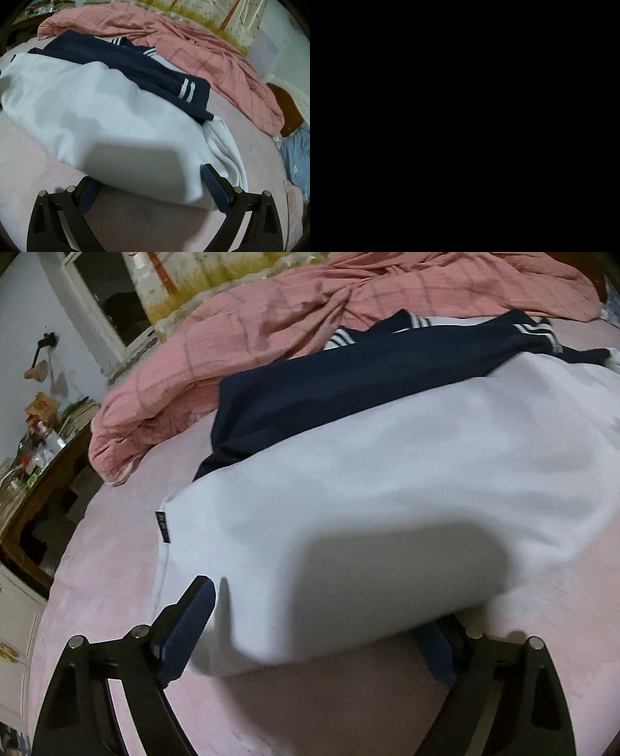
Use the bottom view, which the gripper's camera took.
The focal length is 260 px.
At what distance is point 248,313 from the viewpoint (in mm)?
379

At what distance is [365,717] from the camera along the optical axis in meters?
0.07

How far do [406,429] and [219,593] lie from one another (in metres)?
0.14

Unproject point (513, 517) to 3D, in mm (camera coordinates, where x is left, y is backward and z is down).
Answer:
(-90, -86, 5)

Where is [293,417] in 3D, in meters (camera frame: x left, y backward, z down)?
(0.014, -0.222, -0.078)

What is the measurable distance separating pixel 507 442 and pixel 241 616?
17.2 cm

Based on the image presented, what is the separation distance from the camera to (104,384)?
89.6 cm

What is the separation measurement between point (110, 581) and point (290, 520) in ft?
0.77

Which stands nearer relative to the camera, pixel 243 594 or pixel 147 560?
pixel 243 594

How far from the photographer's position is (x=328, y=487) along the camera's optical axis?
140mm

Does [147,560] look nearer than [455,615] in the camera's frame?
No

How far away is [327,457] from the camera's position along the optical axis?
15.5 cm

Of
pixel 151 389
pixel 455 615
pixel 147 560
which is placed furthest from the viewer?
pixel 151 389

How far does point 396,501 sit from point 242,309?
0.50m

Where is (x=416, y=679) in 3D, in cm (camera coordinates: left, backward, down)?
(-4.3, -7.6, 6.9)

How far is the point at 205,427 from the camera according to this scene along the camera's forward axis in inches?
15.74

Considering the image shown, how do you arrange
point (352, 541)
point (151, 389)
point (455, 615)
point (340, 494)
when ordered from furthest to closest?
point (151, 389) → point (340, 494) → point (352, 541) → point (455, 615)

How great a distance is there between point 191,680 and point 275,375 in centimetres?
31.1

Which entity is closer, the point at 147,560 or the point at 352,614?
the point at 352,614

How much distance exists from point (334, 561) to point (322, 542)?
1.2cm

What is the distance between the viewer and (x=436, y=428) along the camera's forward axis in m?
0.14

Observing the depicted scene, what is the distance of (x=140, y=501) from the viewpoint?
0.31 meters

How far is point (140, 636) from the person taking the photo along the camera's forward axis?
0.06 metres
